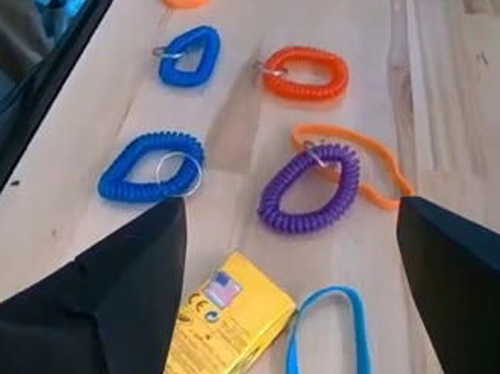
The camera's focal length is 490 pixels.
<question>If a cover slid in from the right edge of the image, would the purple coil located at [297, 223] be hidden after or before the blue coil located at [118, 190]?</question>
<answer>before</answer>
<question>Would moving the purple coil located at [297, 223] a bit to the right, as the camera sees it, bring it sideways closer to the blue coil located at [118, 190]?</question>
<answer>no</answer>
